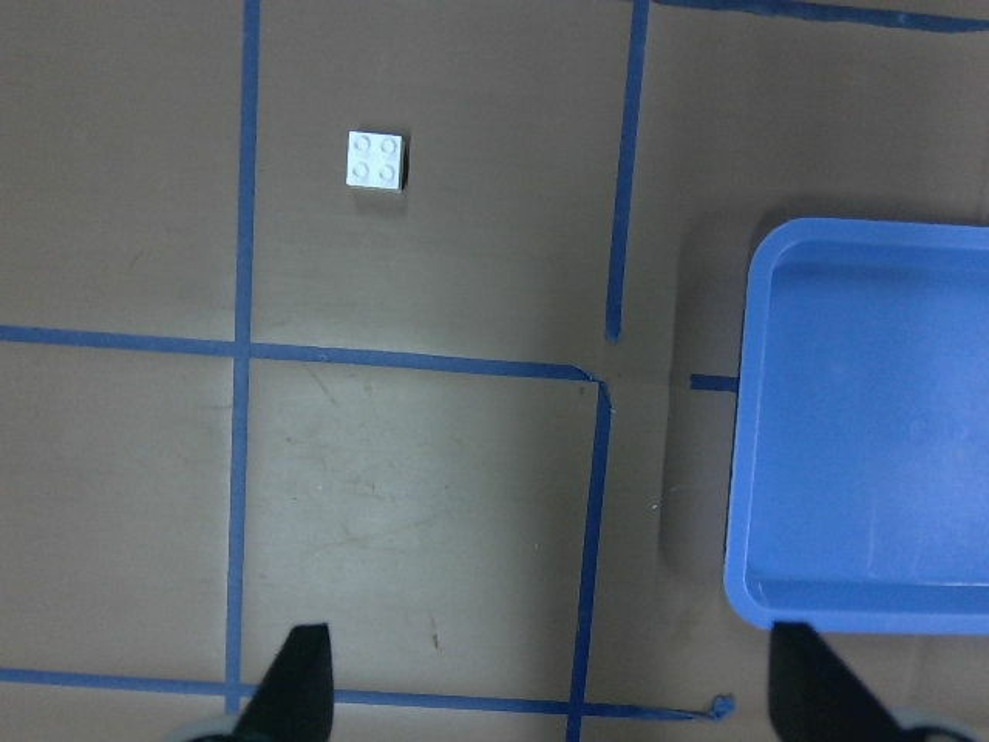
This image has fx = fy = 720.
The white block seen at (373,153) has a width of 0.03 m.
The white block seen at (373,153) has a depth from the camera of 0.44 m.
